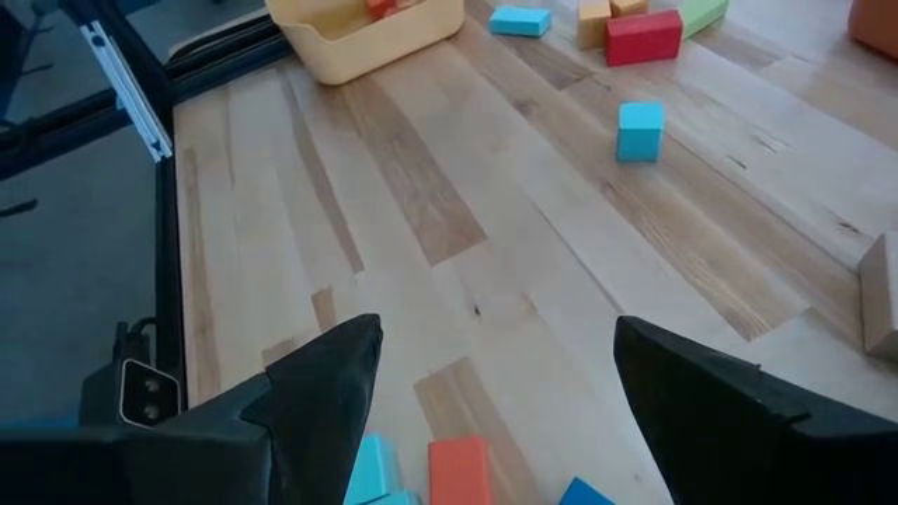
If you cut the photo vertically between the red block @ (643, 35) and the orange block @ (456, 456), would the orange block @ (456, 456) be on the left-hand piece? Yes.
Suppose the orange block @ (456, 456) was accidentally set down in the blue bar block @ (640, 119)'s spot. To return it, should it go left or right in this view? Left.
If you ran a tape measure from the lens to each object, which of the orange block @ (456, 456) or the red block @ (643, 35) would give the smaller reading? The orange block.
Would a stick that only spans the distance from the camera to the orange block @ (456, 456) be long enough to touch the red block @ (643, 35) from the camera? No.
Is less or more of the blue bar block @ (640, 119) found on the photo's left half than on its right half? Less.
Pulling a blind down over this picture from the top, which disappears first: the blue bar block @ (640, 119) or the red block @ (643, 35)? The red block.
